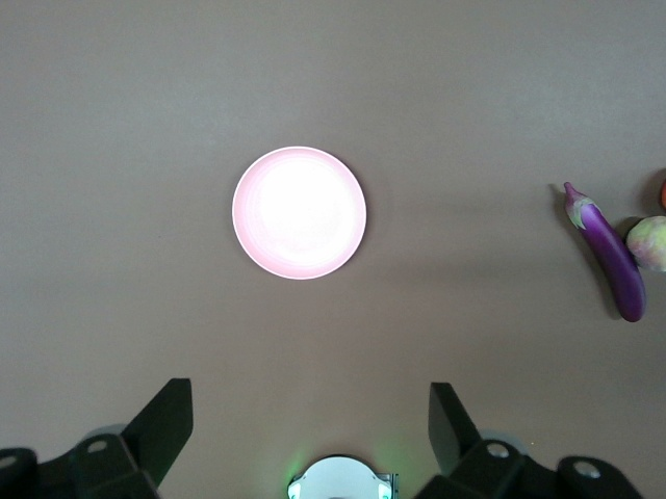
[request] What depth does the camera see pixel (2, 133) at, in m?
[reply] Pixel (2, 133) lies at roughly 0.603 m from the camera.
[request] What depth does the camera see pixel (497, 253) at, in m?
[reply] Pixel (497, 253) lies at roughly 0.626 m from the camera.
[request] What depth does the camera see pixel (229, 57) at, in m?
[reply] Pixel (229, 57) lies at roughly 0.570 m from the camera.
